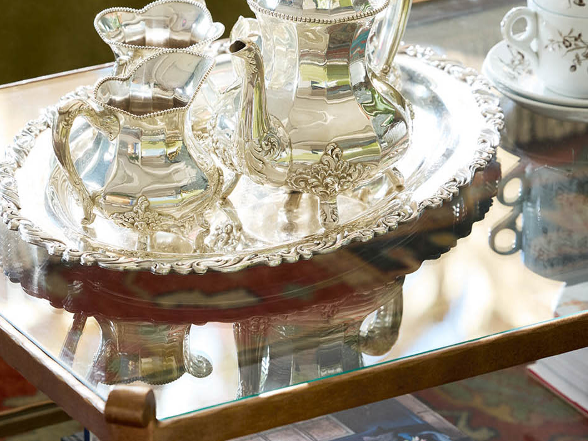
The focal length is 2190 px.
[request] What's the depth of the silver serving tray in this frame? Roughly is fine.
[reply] 159 centimeters
